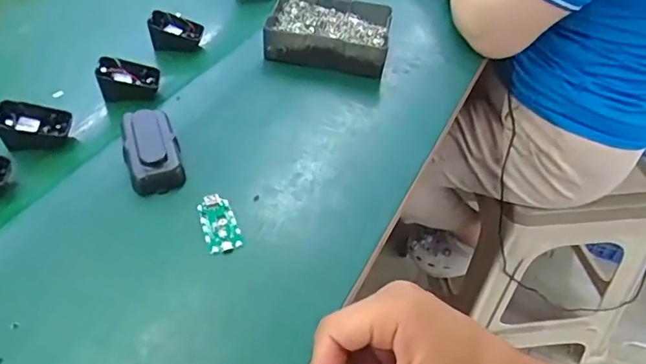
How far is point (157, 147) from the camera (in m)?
0.500
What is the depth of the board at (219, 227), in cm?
47.0
